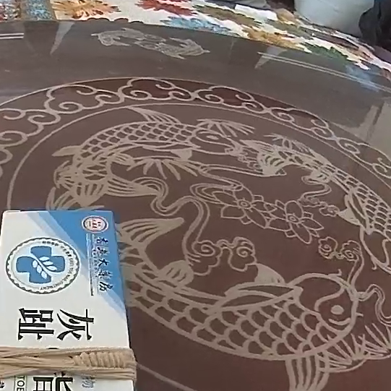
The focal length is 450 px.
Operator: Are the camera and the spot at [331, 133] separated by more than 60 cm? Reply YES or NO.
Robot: NO
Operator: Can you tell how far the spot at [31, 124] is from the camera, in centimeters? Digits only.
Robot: 25.5
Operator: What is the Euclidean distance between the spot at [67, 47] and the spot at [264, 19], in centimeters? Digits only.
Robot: 83.9
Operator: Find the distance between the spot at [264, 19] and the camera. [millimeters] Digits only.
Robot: 1098
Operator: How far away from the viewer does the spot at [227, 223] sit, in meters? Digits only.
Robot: 0.214
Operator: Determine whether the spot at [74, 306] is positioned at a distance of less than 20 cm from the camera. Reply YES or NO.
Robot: YES
